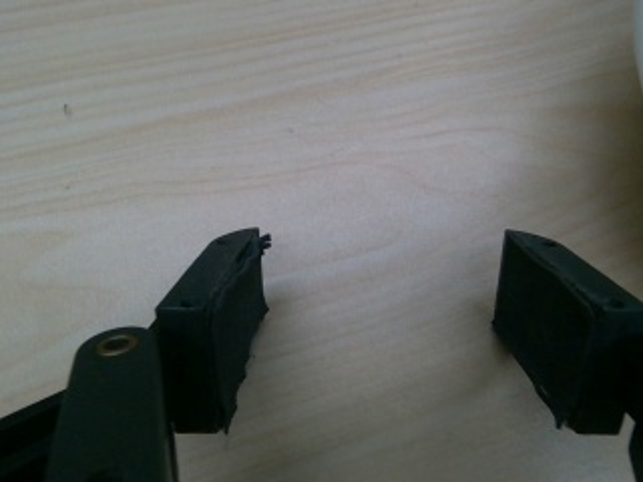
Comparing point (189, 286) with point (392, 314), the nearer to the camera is point (189, 286).
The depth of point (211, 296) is 7.2 cm.
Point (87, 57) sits 15.1 cm from the camera.
